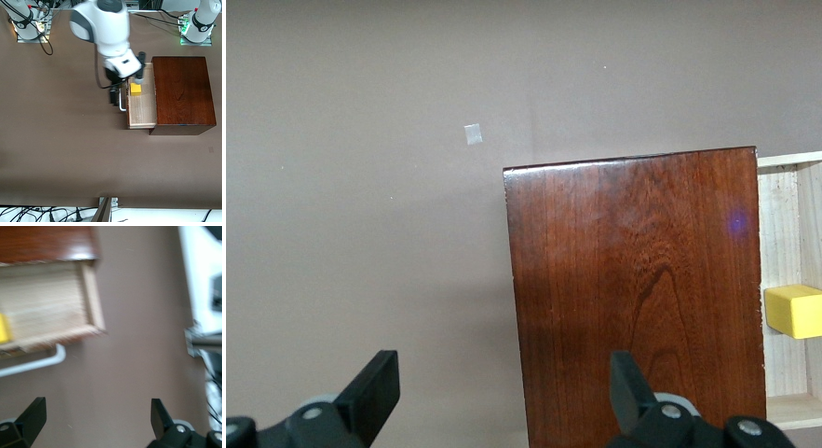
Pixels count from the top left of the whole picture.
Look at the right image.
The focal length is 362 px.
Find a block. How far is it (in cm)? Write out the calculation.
Location: (793, 312)
Edge pixels: (792, 285), (792, 337)
Size in the image = 337 − 285 = 52 px
Physical size ≈ 6.6 cm
Distance from the camera = focal length × physical size ÷ size in the image = 362 × 6.6 ÷ 52 = 45.9 cm
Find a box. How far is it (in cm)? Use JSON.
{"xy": [635, 298], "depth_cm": 37.3}
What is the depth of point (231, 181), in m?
0.58
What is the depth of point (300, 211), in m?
0.58
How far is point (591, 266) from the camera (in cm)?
37.0
